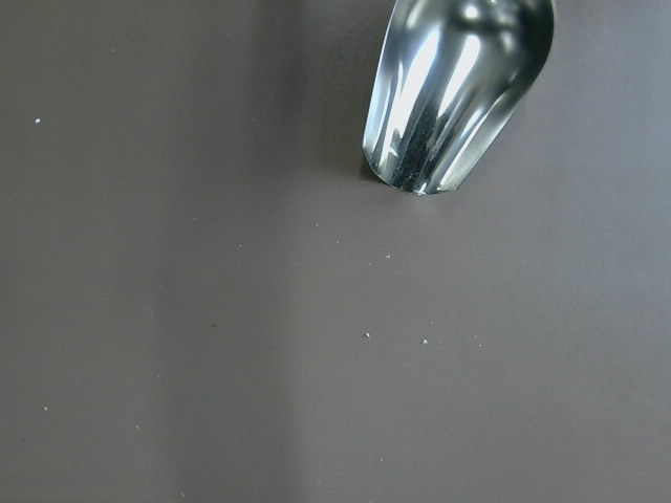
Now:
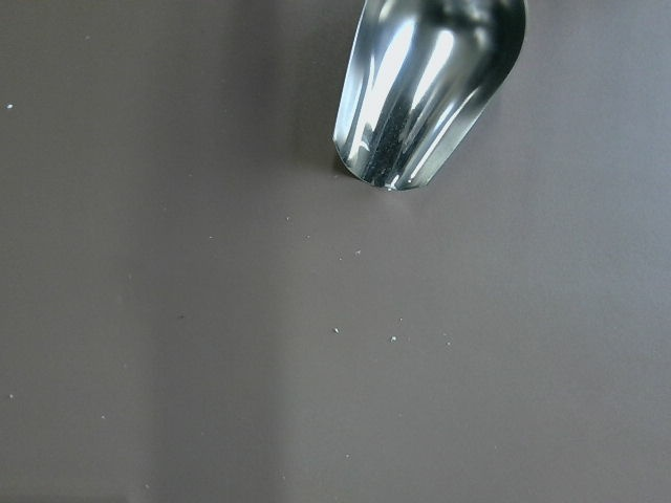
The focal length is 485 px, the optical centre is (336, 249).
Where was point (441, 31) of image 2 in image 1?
[468, 37]
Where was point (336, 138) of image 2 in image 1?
[365, 145]
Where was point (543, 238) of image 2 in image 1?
[572, 238]
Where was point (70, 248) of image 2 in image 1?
[102, 260]
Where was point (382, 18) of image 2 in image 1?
[409, 24]
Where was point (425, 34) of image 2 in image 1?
[451, 39]
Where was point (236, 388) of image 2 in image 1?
[269, 395]
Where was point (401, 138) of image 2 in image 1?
[428, 144]
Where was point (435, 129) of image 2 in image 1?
[464, 133]
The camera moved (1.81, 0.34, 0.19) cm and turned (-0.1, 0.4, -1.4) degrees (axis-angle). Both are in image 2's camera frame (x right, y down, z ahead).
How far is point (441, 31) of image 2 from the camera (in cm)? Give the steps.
Same point in image 1: (468, 37)
Lens distortion: small
With the camera's turn undone = (468, 37) rotated by (0.1, -0.4, 1.4) degrees = (470, 40)
Parallax in x = 470 - 441 = 29 px
Pixels from centre = 470 - 336 = 134 px
Depth = (focal length · move right - pixels from centre · move ahead) / parallax = (485 · 1.81 - 134 · 0.19) / 29 = (877.85 - 25.46) / 29 = 852.39 / 29 = 29.4 cm
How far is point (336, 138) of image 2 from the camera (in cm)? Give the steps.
Same point in image 1: (365, 145)
Lens distortion: small
With the camera's turn undone = (365, 145) rotated by (0.1, -0.4, 1.4) degrees = (364, 145)
Parallax in x = 364 - 336 = 28 px
Pixels from centre = 364 - 336 = 28 px
Depth = (focal length · move right - pixels from centre · move ahead) / parallax = (485 · 1.81 - 28 · 0.19) / 28 = (877.85 - 5.32) / 28 = 872.53 / 28 = 31.2 cm
